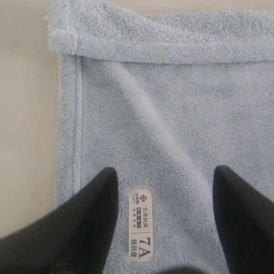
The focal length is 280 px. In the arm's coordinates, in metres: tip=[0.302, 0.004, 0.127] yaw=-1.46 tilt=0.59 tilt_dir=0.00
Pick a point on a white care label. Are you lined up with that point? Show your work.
White care label: pixel (141, 225)
Spot straight below the gripper: (157, 194)
Offset right in the picture ≈ -0.014 m
Offset up in the picture ≈ -0.026 m
Picture right, in the arm's axes = (cos(yaw), sin(yaw)) = (cos(-1.46), sin(-1.46)) = (0.111, -0.994)
Picture up, in the arm's axes = (-sin(yaw), cos(yaw)) = (0.994, 0.111)
Move = offset right × picture right + offset up × picture up = -0.014 × (0.111, -0.994) + (-0.026) × (0.994, 0.111) = (-0.027, 0.011) m
New position = tip + move = (0.302, 0.004) + (-0.027, 0.011) = (0.275, 0.015) m
Distance to move = √((-0.027)² + 0.011²) = 0.029 m
Lined up (within 0.02 m)? 0.029 ≥ 0.02, so no
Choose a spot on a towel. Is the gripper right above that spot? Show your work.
Towel: pixel (225, 114)
Spot straight below the gripper: (157, 194)
Offset right in the picture ≈ 0.064 m
Offset up in the picture ≈ 0.074 m
Picture right, in the arm's axes = (cos(yaw), sin(yaw)) = (cos(-1.46), sin(-1.46)) = (0.111, -0.994)
Picture up, in the arm's axes = (-sin(yaw), cos(yaw)) = (0.994, 0.111)
Move = offset right × picture right + offset up × picture up = 0.064 × (0.111, -0.994) + 0.074 × (0.994, 0.111) = (0.081, -0.055) m
New position = tip + move = (0.302, 0.004) + (0.081, -0.055) = (0.383, -0.051) m
Distance to move = √(0.081² + (-0.055)²) = 0.098 m
Lined up (within 0.02 m)? 0.098 ≥ 0.02, so no
